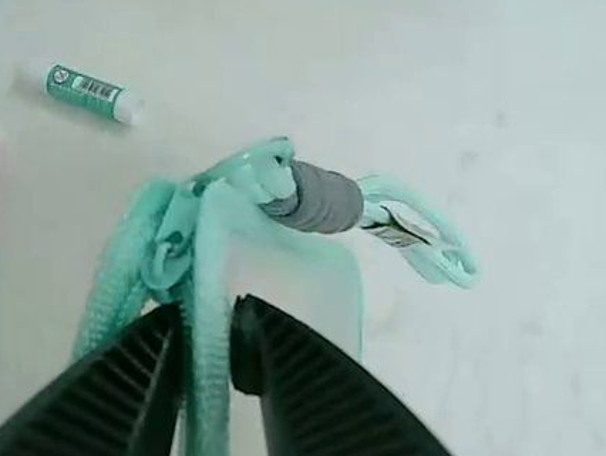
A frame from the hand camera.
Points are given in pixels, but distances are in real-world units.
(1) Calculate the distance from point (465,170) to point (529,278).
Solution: 0.068 m.
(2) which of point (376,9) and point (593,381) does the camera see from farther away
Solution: Point (376,9).
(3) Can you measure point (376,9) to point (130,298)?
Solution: 0.316 m.
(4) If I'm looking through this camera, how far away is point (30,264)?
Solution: 0.367 m.
